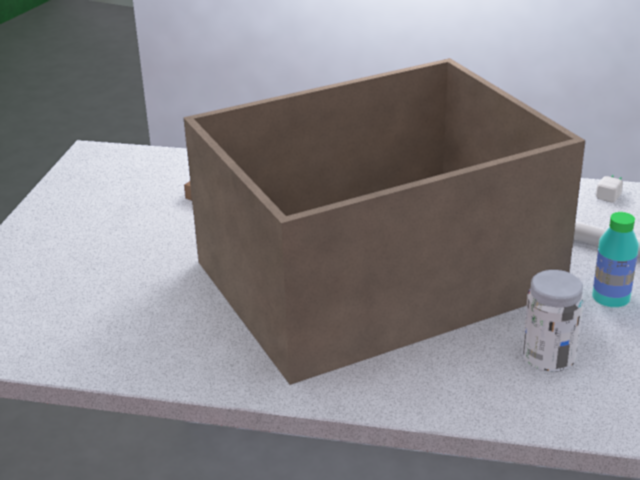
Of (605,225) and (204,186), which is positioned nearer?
(204,186)

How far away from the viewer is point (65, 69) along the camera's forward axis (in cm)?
450.6

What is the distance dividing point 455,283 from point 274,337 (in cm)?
22.9

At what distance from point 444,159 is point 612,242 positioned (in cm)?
33.3

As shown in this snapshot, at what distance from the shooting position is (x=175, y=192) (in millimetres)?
1620

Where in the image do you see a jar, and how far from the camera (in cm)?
(553, 320), 118.2 cm

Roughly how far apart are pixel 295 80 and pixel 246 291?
0.831 m

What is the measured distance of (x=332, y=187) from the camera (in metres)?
1.480

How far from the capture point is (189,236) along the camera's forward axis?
1.507m

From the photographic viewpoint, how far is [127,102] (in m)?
4.195

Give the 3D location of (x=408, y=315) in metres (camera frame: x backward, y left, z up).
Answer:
(-1.253, -0.106, -0.090)

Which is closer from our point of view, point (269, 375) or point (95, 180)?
point (269, 375)

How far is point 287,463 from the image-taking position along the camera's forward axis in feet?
7.973

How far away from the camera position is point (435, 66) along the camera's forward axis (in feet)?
4.798

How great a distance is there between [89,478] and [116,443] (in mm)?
123

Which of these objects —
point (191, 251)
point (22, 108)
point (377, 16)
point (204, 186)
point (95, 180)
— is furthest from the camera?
point (22, 108)

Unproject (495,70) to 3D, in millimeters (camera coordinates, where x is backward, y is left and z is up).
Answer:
(-1926, -323, 312)

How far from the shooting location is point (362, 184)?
150.2 centimetres
